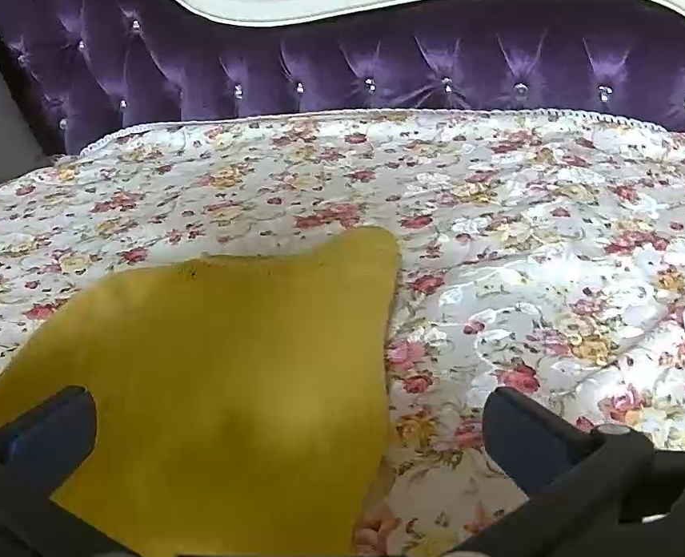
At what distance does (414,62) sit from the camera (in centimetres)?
62.3

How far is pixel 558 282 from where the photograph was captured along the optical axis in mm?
355

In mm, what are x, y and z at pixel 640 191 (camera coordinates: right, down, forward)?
(251, -70, 452)

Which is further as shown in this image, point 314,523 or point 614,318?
point 614,318

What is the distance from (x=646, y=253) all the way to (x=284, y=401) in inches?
10.41

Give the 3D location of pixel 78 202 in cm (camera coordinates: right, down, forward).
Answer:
(-27.2, -7.8, 56.8)

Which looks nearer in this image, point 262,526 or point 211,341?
point 262,526

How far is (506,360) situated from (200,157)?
46.8 centimetres

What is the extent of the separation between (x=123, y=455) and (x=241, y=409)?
5.5 centimetres

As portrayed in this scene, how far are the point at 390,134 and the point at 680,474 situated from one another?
0.560 metres

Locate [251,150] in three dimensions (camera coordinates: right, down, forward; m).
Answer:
(-0.096, -0.136, 0.619)

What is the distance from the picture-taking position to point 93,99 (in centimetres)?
77.1

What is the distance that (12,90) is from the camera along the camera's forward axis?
29.44 inches

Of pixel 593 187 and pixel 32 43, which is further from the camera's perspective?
pixel 32 43

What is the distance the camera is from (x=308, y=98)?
27.43 inches

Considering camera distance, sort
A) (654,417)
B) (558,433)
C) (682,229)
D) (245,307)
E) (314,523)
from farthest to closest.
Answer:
(682,229) → (245,307) → (654,417) → (314,523) → (558,433)

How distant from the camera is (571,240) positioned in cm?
38.6

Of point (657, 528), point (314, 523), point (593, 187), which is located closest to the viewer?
point (657, 528)

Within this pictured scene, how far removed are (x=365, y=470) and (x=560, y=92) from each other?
49.4cm

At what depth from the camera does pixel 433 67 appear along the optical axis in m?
0.617

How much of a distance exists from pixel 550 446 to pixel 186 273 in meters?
0.283

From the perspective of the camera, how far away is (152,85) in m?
0.754

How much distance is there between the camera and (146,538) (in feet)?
0.652
